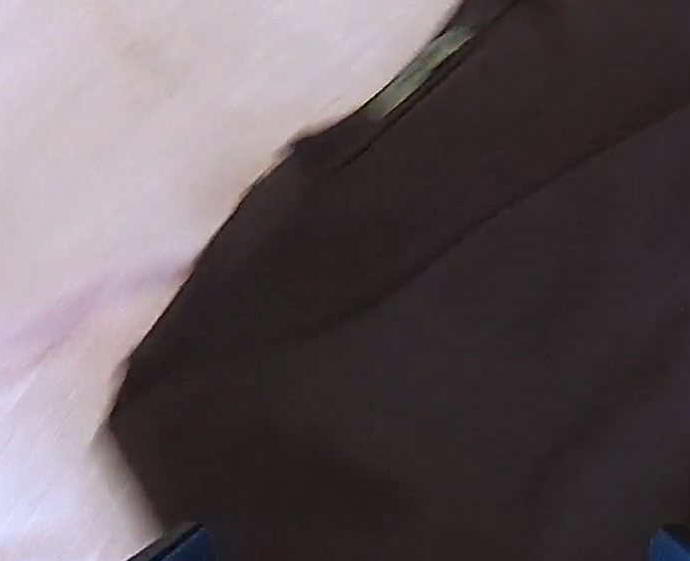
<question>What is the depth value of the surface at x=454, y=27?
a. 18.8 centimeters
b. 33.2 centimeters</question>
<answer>b.</answer>
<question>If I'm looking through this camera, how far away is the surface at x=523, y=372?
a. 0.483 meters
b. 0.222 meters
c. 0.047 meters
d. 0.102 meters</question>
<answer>b.</answer>
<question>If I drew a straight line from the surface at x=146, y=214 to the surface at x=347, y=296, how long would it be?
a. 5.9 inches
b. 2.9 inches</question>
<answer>a.</answer>
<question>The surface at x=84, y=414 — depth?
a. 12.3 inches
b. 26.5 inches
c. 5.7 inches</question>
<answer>a.</answer>
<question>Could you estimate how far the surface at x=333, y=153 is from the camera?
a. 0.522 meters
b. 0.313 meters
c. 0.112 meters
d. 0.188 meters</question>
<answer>b.</answer>
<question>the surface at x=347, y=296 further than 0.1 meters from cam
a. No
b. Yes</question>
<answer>b.</answer>
